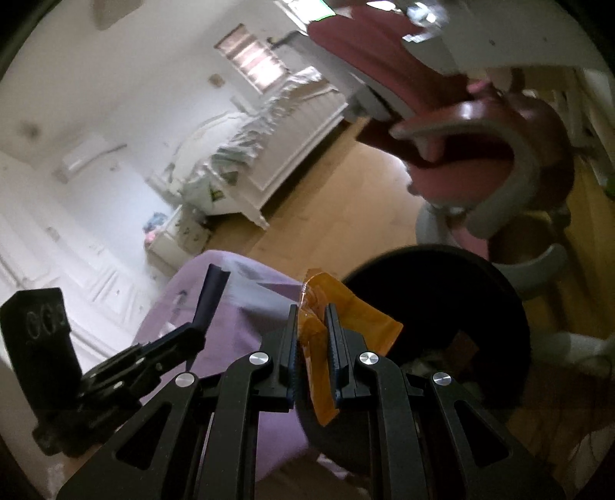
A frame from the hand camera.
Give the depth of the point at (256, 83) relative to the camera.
From the look of it, the point at (256, 83) is 3.29 metres from the camera.
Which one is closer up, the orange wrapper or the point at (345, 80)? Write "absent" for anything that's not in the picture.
When the orange wrapper and the point at (345, 80) are compared by distance to the camera, the closer is the orange wrapper.
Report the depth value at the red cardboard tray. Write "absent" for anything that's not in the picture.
absent
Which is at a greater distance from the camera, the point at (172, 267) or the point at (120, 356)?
Of the point at (172, 267) and the point at (120, 356), the one farther from the camera is the point at (172, 267).
